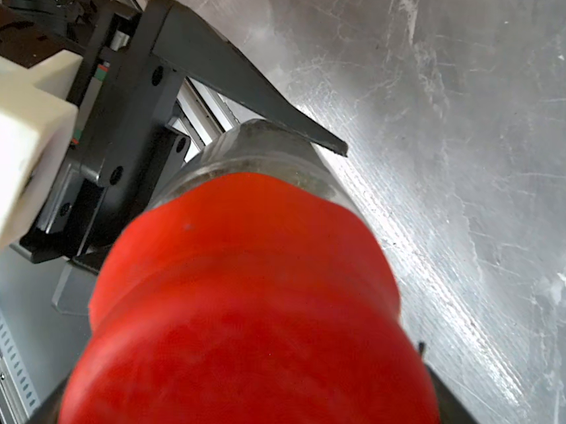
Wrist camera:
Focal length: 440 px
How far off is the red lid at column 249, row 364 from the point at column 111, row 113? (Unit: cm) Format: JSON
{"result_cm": 11.9}

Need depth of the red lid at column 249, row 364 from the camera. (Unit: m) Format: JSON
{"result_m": 0.065}

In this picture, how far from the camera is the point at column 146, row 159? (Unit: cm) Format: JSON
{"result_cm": 19.0}

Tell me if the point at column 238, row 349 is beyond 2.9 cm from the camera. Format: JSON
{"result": true}

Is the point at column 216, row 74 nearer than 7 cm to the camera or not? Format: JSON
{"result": false}

